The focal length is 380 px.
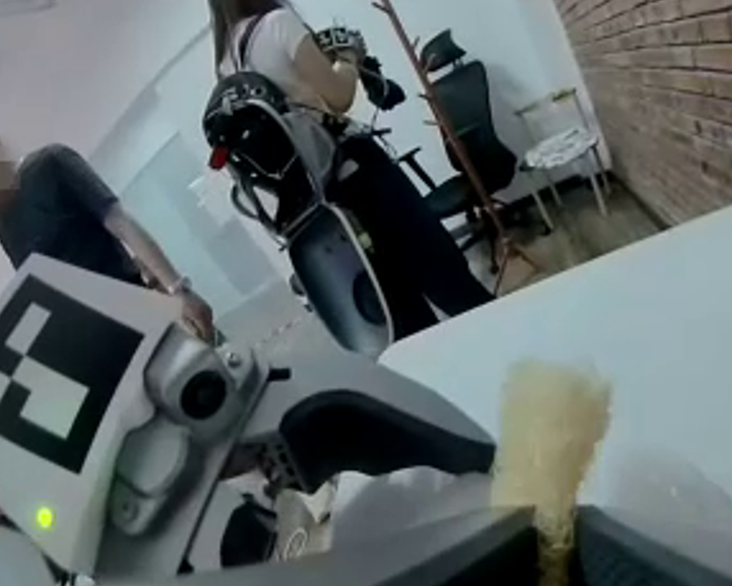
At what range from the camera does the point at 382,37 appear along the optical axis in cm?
224.0

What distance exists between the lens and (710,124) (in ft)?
1.958

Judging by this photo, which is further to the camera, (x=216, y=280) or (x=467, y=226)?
(x=216, y=280)

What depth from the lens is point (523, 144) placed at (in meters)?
2.186

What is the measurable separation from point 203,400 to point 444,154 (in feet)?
8.123

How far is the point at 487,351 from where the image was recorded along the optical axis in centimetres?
25.5

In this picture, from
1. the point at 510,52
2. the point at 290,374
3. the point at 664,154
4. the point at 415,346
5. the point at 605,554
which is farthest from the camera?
the point at 510,52

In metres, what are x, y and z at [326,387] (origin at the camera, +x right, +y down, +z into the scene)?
(-0.017, 0.038, 0.168)

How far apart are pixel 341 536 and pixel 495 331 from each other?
0.549ft

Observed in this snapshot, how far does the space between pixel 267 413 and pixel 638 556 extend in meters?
0.141

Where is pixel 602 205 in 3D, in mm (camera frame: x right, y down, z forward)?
(1272, -524, 1863)

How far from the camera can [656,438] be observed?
0.125 m

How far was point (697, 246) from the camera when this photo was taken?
0.634 ft

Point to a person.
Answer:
[275, 52]

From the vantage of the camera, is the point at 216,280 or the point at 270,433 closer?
the point at 270,433

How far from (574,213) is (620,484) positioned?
7.481 ft

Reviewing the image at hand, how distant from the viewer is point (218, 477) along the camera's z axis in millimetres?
145

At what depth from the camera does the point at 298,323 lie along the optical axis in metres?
3.358

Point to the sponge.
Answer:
(551, 431)
